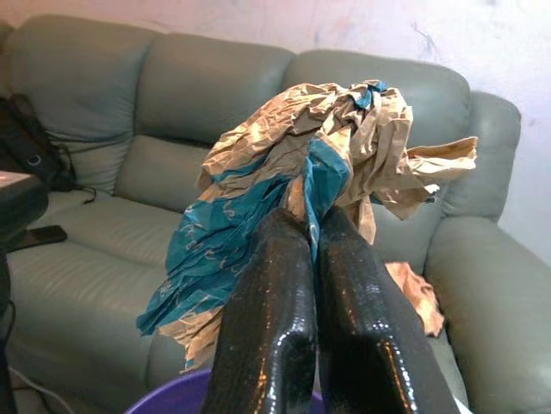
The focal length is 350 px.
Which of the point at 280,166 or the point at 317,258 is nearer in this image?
the point at 317,258

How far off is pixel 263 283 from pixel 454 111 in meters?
0.99

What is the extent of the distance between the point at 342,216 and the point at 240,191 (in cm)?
5.4

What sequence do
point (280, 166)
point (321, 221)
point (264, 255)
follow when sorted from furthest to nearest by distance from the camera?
point (280, 166) > point (321, 221) > point (264, 255)

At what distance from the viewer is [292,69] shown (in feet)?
3.27

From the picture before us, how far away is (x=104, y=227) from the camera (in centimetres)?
91.9

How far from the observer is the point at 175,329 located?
0.408ft

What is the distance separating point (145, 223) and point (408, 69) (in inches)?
32.81

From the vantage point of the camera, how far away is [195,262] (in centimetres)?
13.2

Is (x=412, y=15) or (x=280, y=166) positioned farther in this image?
(x=412, y=15)

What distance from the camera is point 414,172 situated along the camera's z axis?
104 millimetres

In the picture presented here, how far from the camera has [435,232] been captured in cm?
91.9

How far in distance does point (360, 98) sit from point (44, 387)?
97.8cm

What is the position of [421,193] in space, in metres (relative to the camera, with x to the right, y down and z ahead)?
(0.047, -0.003, 0.112)

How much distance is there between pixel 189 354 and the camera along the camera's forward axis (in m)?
0.12

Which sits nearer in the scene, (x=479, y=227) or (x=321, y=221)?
(x=321, y=221)

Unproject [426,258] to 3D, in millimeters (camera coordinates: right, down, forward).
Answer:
(393, 146, 903)

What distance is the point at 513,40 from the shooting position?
39.18 inches

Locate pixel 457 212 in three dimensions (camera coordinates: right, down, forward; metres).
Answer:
(0.484, 0.028, 0.924)

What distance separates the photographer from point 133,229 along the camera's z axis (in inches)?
36.23

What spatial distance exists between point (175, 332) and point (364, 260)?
0.09 m

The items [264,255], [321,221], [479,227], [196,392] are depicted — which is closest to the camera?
[264,255]

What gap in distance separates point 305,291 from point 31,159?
1164mm
